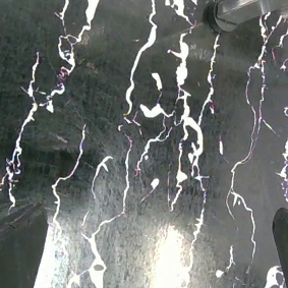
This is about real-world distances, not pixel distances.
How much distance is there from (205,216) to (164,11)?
145 mm

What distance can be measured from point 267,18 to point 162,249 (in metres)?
0.193

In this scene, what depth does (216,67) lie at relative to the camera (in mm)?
288

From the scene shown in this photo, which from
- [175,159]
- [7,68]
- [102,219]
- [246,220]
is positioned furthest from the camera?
[246,220]

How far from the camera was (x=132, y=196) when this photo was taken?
261 millimetres

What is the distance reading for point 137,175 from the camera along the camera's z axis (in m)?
0.262

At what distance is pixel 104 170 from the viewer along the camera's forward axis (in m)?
0.252

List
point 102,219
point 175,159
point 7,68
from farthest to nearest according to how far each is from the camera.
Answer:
point 175,159, point 102,219, point 7,68

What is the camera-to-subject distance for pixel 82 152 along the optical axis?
24.5cm

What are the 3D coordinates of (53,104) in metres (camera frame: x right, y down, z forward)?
(-0.053, -0.023, 0.238)

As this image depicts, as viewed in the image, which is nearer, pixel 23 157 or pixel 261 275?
pixel 23 157

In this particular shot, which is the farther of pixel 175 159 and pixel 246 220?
pixel 246 220

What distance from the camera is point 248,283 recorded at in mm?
306

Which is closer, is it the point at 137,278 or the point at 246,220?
the point at 137,278

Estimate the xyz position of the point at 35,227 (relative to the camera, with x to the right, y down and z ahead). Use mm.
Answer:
(-38, 29, 139)

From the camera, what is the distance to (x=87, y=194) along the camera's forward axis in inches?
9.73

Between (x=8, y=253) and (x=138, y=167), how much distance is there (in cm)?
15.2

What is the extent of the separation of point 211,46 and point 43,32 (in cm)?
11.8

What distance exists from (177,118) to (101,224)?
88 mm

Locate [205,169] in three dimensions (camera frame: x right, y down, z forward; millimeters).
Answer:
(45, 19, 286)

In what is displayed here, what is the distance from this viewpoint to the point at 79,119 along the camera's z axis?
244 mm

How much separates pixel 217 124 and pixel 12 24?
0.150 meters

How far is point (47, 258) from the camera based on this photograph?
23.7 centimetres
